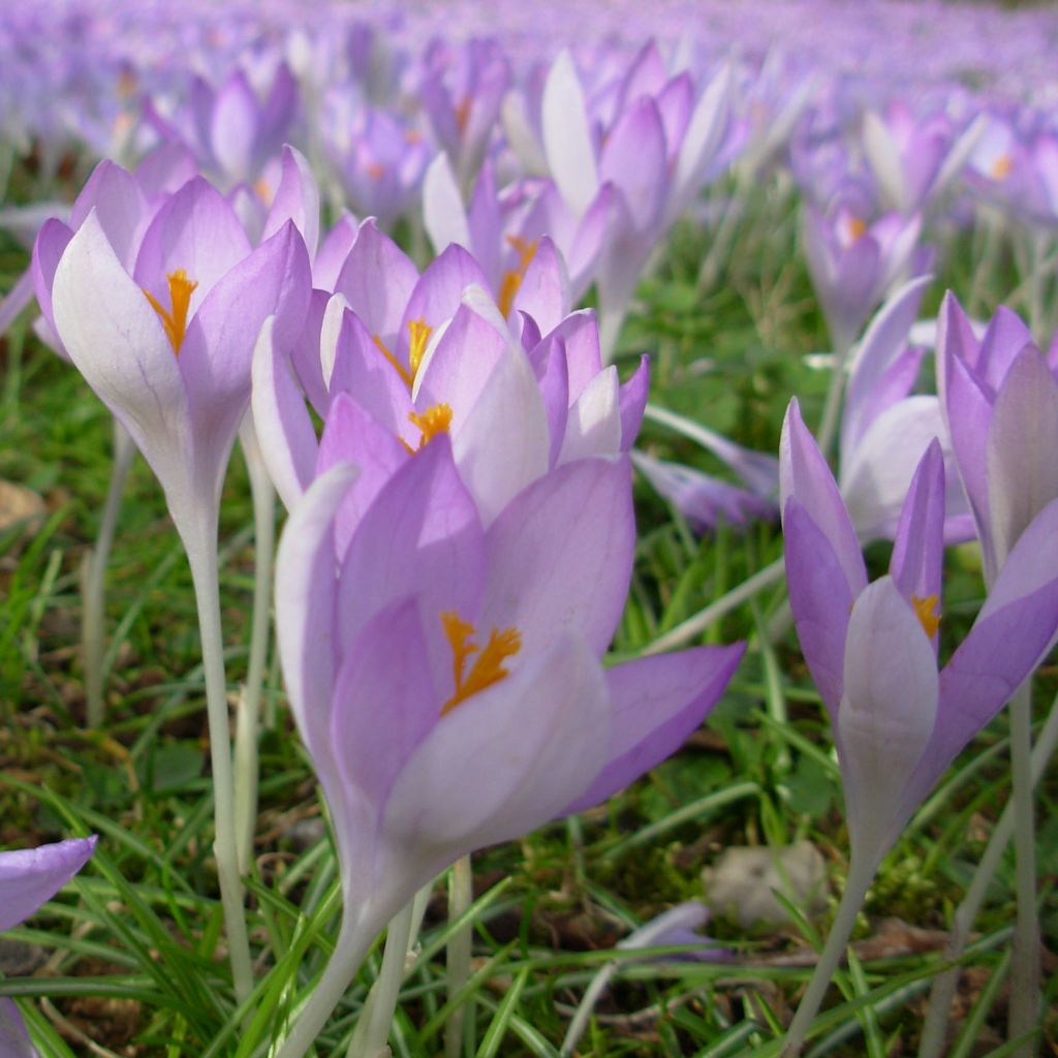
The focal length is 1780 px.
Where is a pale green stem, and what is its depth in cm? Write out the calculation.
Pixel: (219, 748)
Edge pixels: (203, 524), (240, 1002)
Size in pixels = sqrt((240 - 203)^2 + (1002 - 524)^2) = 479 px
Physical size ≈ 6.5 cm
Distance = focal length * physical size / size in pixels = 1780 * 6.5 / 479 = 24.2 cm
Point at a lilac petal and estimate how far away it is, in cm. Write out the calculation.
Pixel: (310, 613)
Edge pixels: (316, 479), (333, 806)
Size in pixels = sqrt((333 - 316)^2 + (806 - 479)^2) = 327 px
Physical size ≈ 3.4 cm
Distance = focal length * physical size / size in pixels = 1780 * 3.4 / 327 = 18.5 cm
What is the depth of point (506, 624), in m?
0.20
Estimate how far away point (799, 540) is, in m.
0.21
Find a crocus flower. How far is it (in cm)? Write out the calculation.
Pixel: (467, 671)
Edge pixels: (289, 1052), (568, 464)
Size in pixels = sqrt((568 - 289)^2 + (1052 - 464)^2) = 651 px
Physical size ≈ 7.0 cm
Distance = focal length * physical size / size in pixels = 1780 * 7.0 / 651 = 19.1 cm
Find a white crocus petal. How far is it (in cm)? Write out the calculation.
Pixel: (124, 353)
Edge pixels: (73, 237), (189, 501)
Size in pixels = sqrt((189 - 73)^2 + (501 - 237)^2) = 288 px
Physical size ≈ 3.6 cm
Distance = focal length * physical size / size in pixels = 1780 * 3.6 / 288 = 22.2 cm
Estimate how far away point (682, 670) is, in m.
0.20
